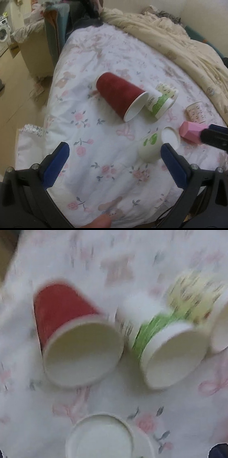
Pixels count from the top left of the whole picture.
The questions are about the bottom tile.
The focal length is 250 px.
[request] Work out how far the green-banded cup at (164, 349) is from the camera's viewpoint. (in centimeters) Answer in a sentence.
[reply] Seen from the camera, the green-banded cup at (164, 349) lies at a depth of 22.0 cm.
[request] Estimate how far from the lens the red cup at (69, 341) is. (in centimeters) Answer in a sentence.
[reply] In camera coordinates, the red cup at (69, 341) has a depth of 25.6 cm.
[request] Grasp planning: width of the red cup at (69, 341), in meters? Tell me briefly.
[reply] For the red cup at (69, 341), the width is 0.078 m.
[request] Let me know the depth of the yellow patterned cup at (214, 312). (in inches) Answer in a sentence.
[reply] The yellow patterned cup at (214, 312) is at a depth of 8.2 in.
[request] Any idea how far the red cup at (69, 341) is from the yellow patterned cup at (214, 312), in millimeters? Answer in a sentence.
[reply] The 3D distance between the red cup at (69, 341) and the yellow patterned cup at (214, 312) comes to 145 mm.
